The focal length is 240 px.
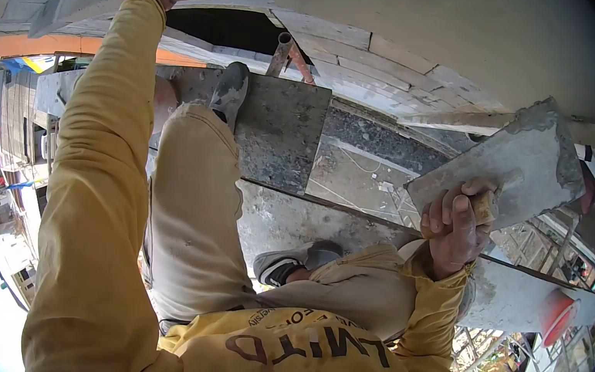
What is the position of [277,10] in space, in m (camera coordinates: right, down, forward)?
(-0.045, -0.507, 0.546)

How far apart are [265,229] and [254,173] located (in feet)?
0.57

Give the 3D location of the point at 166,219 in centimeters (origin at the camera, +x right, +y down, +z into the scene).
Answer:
(-14.0, 3.6, 22.5)

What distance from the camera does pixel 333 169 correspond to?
17.921ft

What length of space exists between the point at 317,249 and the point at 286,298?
26.6 cm

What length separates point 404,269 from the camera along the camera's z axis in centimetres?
29.5

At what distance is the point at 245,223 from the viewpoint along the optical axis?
72.7 centimetres

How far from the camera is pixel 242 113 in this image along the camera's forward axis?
0.65 metres

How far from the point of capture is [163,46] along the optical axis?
63.61 inches

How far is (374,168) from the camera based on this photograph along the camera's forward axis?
5157 millimetres

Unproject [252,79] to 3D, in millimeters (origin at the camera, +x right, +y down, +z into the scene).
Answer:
(-122, -301, 615)

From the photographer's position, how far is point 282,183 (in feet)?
2.22

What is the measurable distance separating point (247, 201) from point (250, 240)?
5.14 inches

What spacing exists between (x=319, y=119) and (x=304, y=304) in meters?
0.45

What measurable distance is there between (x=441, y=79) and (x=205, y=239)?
0.80 metres

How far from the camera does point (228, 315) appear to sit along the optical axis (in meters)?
0.32

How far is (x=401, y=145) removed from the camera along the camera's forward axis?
2183 mm

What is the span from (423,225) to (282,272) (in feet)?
1.30
